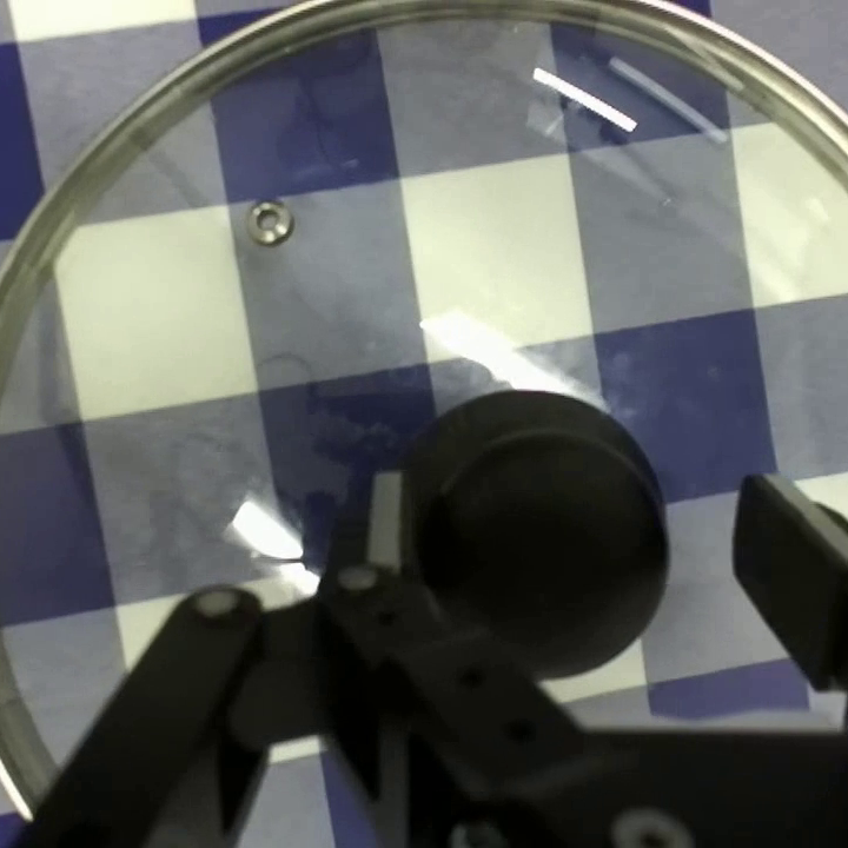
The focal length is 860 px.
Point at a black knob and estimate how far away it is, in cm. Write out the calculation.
Location: (543, 541)
Endpoints: (440, 418), (640, 633)
Span in the image = √((640 - 440)² + (633 - 418)²) = 294 px
Real span ≈ 5.6 cm
Depth = focal length · real span / span in the image = 860 · 5.6 / 294 = 16.4 cm
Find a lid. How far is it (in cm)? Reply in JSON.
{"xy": [471, 284], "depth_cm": 20.5}
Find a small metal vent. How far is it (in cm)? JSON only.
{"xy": [272, 220], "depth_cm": 20.0}
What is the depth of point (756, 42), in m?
0.208
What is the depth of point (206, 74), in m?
0.192
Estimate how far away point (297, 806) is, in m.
0.210
